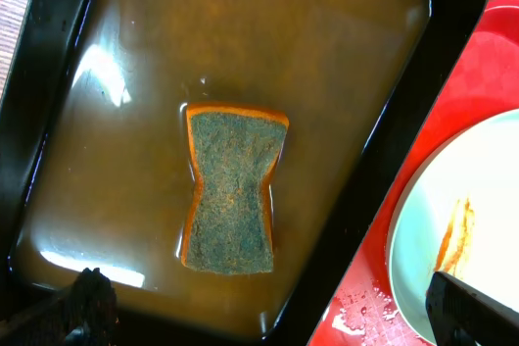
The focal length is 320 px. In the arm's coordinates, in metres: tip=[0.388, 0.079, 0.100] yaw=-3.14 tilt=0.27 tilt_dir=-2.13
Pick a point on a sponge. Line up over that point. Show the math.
Sponge: pixel (232, 191)
Spot straight below the gripper: (247, 205)
Error right in the image ≈ -0.008 m
Error up in the image ≈ 0.008 m
Image right, in the arm's axes = (cos(yaw), sin(yaw)) = (cos(-3.14), sin(-3.14)) = (-1.000, -0.002)
Image up, in the arm's axes = (-sin(yaw), cos(yaw)) = (0.002, -1.000)
Move = error right × image right + error up × image up = -0.008 × (-1.000, -0.002) + 0.008 × (0.002, -1.000) = (0.008, -0.008) m
New position = tip + move = (0.388, 0.079) + (0.008, -0.008) = (0.396, 0.071) m
Distance to move = √(0.008² + (-0.008)²) = 0.011 m
Lined up already (within 0.02 m)? 0.011 < 0.02, so yes
